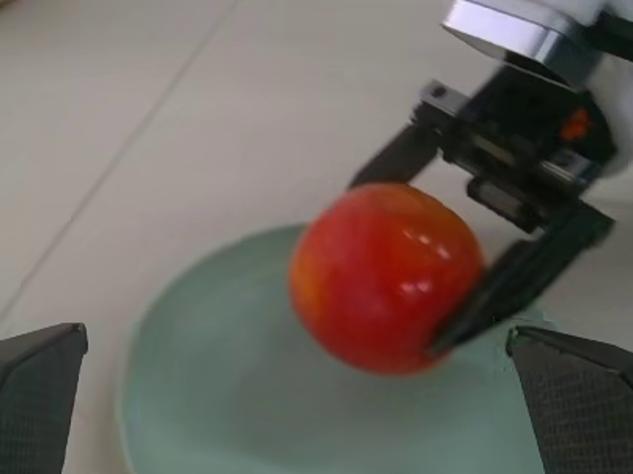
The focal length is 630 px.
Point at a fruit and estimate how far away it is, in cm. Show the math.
Pixel: (389, 260)
Opposite edges: (340, 358), (421, 192)
Size in the image = sqrt((421 - 340)^2 + (358 - 192)^2) = 185 px
Physical size: about 6.6 cm
Depth = focal length * physical size / size in the image = 630 * 6.6 / 185 = 22.5 cm
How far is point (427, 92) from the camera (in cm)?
24.5
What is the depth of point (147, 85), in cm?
45.0
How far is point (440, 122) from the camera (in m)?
0.24
